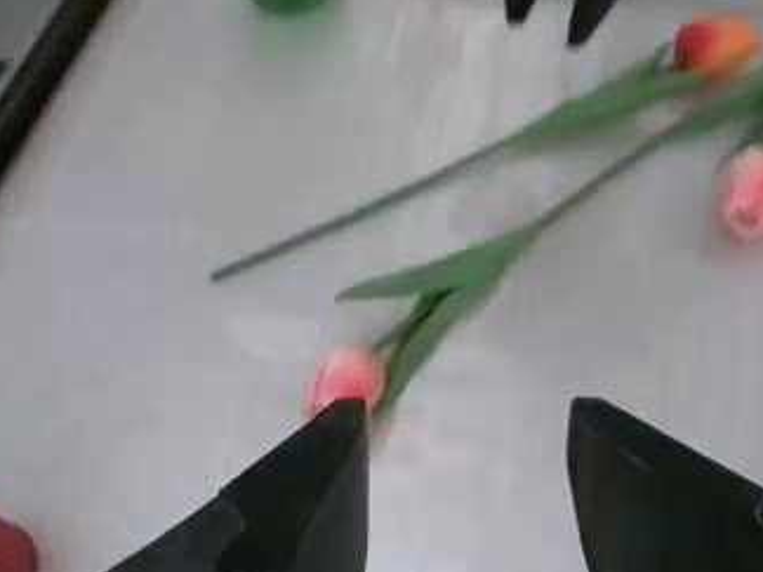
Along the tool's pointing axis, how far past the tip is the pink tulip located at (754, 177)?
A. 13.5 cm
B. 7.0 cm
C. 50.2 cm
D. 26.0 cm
D
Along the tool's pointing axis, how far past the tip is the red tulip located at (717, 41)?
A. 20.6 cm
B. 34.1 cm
B
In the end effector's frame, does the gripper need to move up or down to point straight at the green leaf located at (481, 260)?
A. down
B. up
A
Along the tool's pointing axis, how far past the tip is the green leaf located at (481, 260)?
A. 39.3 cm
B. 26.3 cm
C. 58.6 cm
B
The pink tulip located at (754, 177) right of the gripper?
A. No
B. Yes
B
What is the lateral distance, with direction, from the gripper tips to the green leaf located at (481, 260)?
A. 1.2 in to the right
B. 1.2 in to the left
A
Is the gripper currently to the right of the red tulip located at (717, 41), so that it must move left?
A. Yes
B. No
B
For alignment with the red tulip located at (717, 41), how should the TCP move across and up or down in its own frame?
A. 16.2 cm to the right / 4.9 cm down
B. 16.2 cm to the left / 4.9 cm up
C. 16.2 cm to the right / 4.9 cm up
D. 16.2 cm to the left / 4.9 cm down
C
